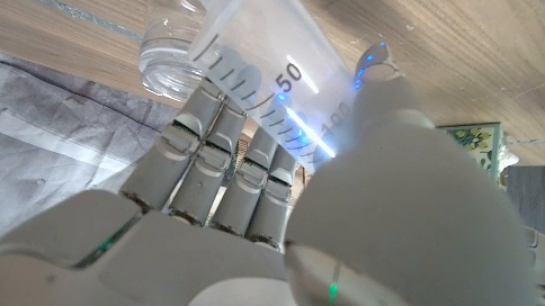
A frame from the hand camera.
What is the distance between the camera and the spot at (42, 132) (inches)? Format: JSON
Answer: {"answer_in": 16.7}
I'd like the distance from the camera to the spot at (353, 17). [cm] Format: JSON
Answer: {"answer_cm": 24.3}
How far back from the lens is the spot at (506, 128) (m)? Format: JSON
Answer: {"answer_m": 0.454}
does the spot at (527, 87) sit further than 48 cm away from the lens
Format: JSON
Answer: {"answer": false}
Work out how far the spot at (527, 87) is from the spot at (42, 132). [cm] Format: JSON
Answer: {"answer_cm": 72.3}
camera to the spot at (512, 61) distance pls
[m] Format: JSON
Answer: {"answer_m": 0.284}
